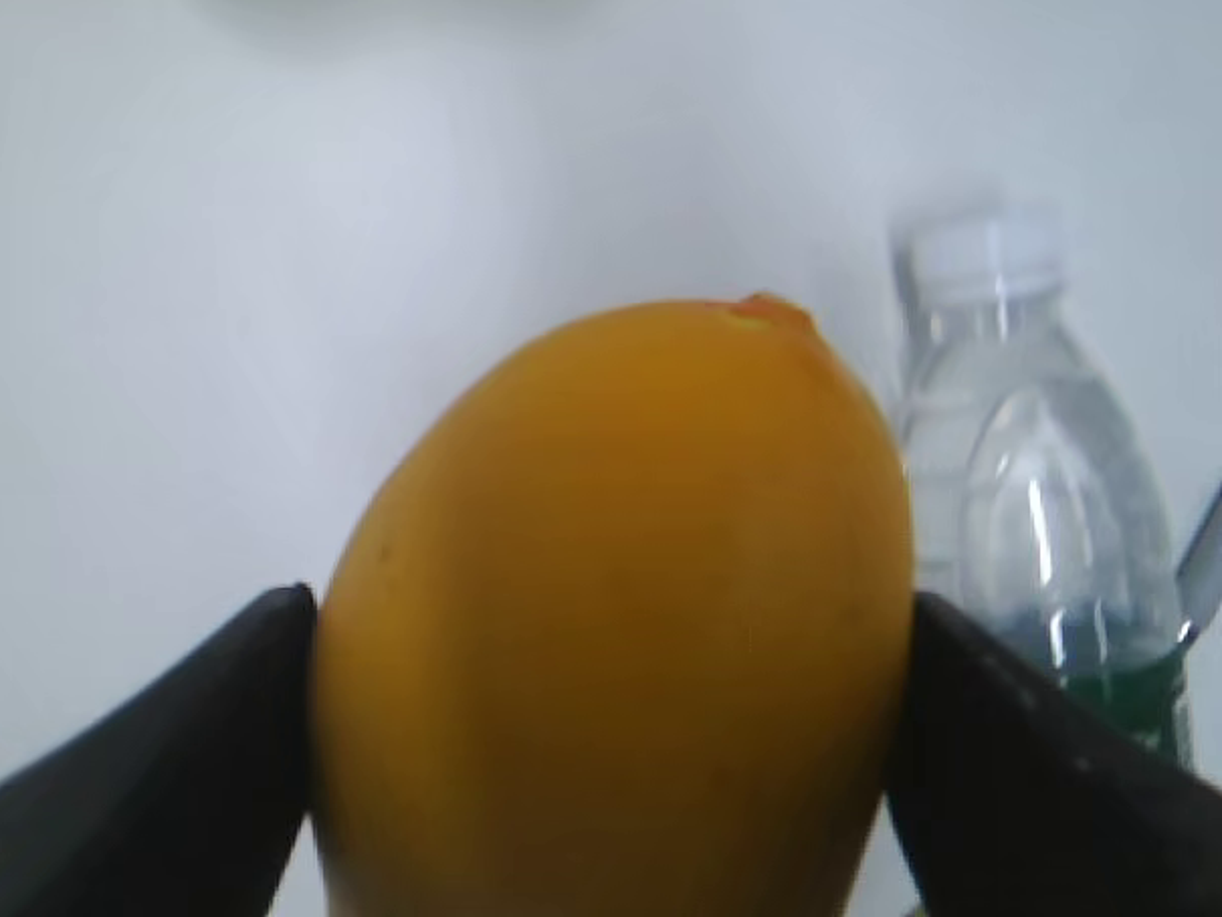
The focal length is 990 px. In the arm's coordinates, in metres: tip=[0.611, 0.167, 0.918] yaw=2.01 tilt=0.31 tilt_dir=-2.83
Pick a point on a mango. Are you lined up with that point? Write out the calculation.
Mango: pixel (617, 615)
Spot straight below the gripper: (594, 658)
Error right in the picture ≈ 0.000 m
Error up in the picture ≈ 0.014 m
Picture right, in the arm's axes = (cos(yaw), sin(yaw)) = (cos(2.01), sin(2.01)) = (-0.425, 0.905)
Picture up, in the arm's axes = (-sin(yaw), cos(yaw)) = (-0.905, -0.425)
Move = error right · picture right + error up · picture up = 0.000 · (-0.425, 0.905) + 0.014 · (-0.905, -0.425) = (-0.013, -0.006) m
New position = tip + move = (0.611, 0.167) + (-0.013, -0.006) = (0.598, 0.161) m
Length of the move = √((-0.013)² + (-0.006)²) = 0.014 m
Lined up (within 0.02 m)? 0.014 < 0.02, so yes
